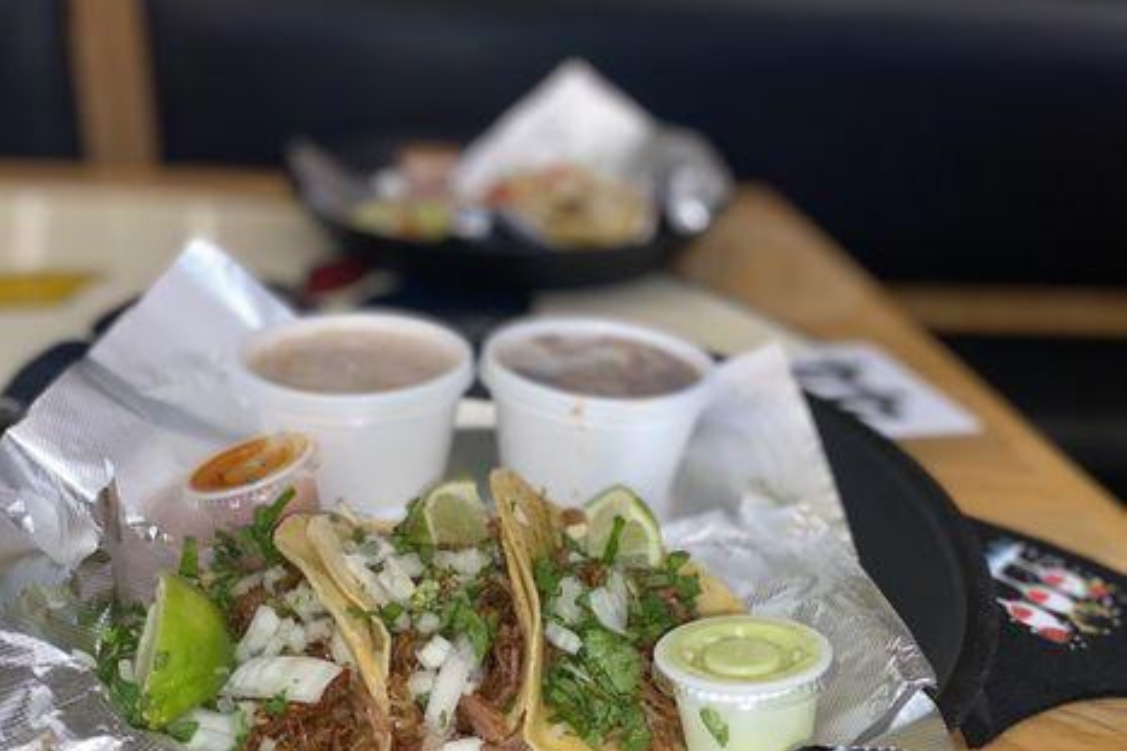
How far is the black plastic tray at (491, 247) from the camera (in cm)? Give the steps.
Endpoints: (296, 193), (729, 180)
Real size ≈ 24.8 cm
Apparent size = √((729 − 296)² + (193 − 180)²) = 433 px
Focal length ≈ 1190 px
Distance from the camera = focal length × real size ÷ apparent size = 1190 × 24.8 ÷ 433 = 68.2 cm
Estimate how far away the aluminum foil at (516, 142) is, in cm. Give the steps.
Endpoints: (286, 159), (721, 159)
Real size ≈ 30.7 cm
Apparent size = 721 − 286 = 435 px
Distance from the camera = focal length × real size ÷ apparent size = 1190 × 30.7 ÷ 435 = 84.0 cm
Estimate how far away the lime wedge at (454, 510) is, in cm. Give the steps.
Endpoints: (411, 513), (488, 513)
Real size ≈ 2.5 cm
Apparent size = 488 − 411 = 77 px
Distance from the camera = focal length × real size ÷ apparent size = 1190 × 2.5 ÷ 77 = 38.6 cm
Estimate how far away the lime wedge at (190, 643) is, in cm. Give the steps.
Endpoints: (200, 588), (159, 730)
Real size ≈ 4.2 cm
Apparent size = √((200 − 159)² + (730 − 588)²) = 148 px
Distance from the camera = focal length × real size ÷ apparent size = 1190 × 4.2 ÷ 148 = 33.8 cm
